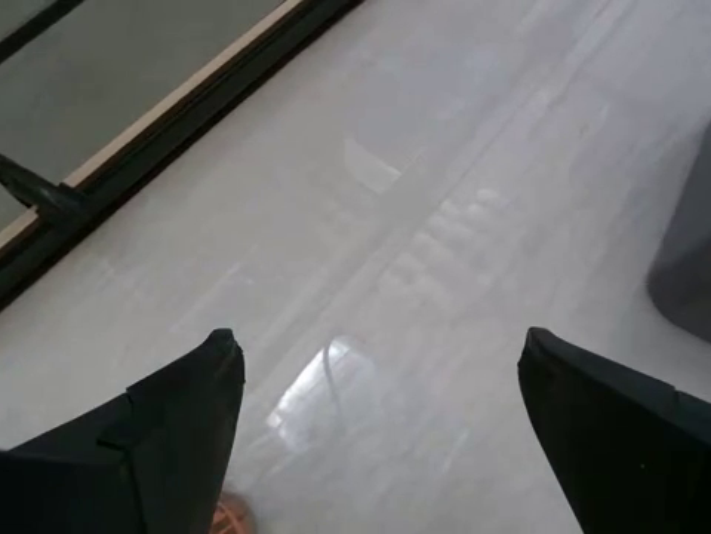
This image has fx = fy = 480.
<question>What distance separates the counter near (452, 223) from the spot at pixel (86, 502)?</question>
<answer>Estimated: 29.2 cm.</answer>
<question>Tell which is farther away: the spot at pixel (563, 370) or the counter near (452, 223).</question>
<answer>I'd go with the counter near (452, 223).</answer>
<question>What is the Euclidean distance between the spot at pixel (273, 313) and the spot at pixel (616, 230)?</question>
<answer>About 23.1 cm, straight-line.</answer>
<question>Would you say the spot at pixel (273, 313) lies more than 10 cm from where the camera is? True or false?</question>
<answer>True.</answer>
